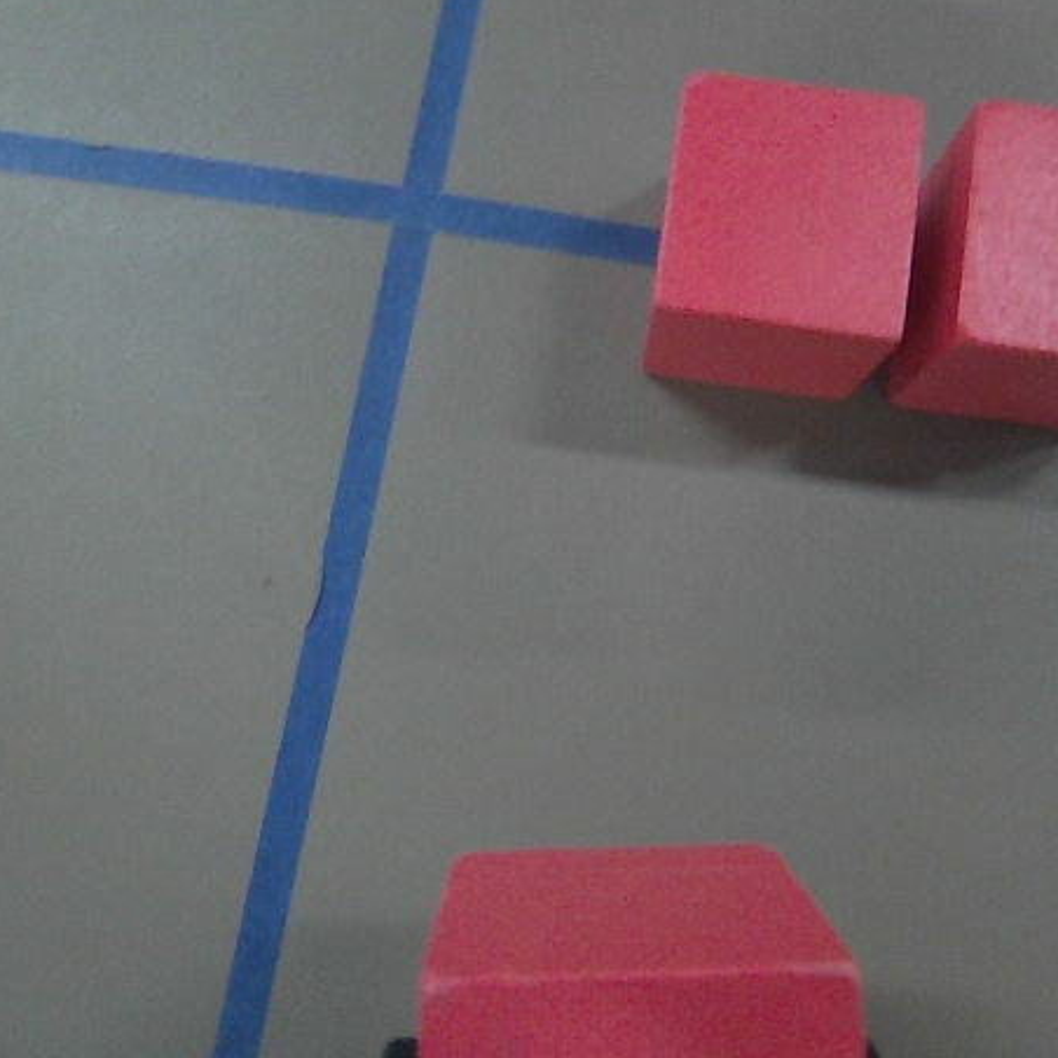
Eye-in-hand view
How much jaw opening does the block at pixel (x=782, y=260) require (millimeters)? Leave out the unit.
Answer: 48
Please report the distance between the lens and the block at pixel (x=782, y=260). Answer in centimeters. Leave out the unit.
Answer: 21.3
